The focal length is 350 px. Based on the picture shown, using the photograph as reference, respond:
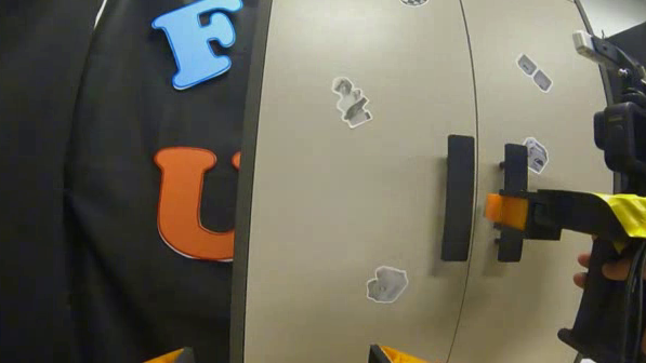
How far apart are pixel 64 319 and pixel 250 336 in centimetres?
67.8

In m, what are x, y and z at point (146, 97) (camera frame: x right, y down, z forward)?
(-0.448, -0.254, 0.787)

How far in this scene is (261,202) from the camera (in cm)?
35.3

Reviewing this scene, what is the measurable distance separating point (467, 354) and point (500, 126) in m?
0.312

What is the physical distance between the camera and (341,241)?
1.156 ft

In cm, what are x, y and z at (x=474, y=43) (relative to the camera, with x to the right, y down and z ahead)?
(19.4, -19.9, 37.7)

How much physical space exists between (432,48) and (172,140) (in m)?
0.658

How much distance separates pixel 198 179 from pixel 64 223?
1.286 feet

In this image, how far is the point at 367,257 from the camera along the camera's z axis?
352 millimetres

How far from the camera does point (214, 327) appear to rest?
752 millimetres

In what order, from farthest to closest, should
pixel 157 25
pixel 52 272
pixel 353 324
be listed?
pixel 157 25, pixel 52 272, pixel 353 324

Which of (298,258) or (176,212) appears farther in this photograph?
(176,212)

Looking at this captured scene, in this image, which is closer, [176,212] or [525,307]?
[525,307]

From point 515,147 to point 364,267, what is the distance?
0.732 ft

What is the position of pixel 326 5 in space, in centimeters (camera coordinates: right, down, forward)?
(0.9, -24.5, 37.4)

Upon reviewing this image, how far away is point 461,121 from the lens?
1.206 feet

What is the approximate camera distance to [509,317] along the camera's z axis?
0.352 metres

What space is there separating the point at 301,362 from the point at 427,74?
1.314 ft

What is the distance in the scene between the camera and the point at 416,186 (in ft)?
1.180

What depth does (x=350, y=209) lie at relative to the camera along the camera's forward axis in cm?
35.5

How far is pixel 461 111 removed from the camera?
369 mm

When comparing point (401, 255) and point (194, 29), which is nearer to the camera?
point (401, 255)

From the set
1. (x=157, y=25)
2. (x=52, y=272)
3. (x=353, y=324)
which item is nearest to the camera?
(x=353, y=324)
